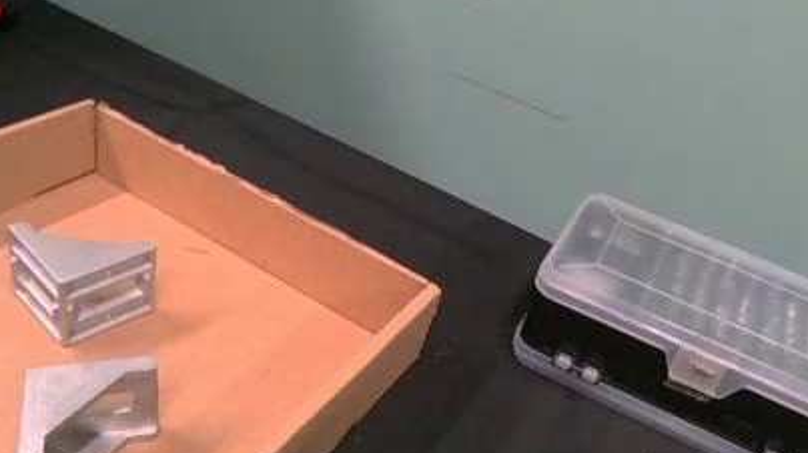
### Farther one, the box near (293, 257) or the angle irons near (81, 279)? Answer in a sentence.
As for the box near (293, 257) and the angle irons near (81, 279), the farther away is the box.

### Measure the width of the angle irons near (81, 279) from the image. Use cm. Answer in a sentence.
The angle irons near (81, 279) has a width of 5.6 centimeters.

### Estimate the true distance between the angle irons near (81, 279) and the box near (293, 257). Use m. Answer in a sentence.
The Euclidean distance from the angle irons near (81, 279) to the box near (293, 257) measures 0.094 meters.

